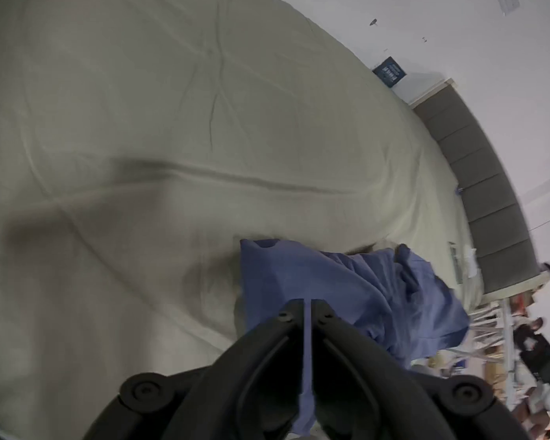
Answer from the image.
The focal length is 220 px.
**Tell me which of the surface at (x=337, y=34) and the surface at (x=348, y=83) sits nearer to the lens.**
the surface at (x=348, y=83)

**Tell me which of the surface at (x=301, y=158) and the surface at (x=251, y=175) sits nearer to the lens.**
the surface at (x=251, y=175)

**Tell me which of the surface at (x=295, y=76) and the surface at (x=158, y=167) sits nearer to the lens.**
the surface at (x=158, y=167)

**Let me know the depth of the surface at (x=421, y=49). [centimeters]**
approximately 77.3 cm

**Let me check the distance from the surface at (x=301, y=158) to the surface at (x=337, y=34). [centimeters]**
approximately 99.1 cm

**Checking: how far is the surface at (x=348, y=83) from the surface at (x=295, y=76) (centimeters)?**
approximately 28.3 cm

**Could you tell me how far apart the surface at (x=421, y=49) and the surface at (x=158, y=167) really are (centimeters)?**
approximately 135.9 cm

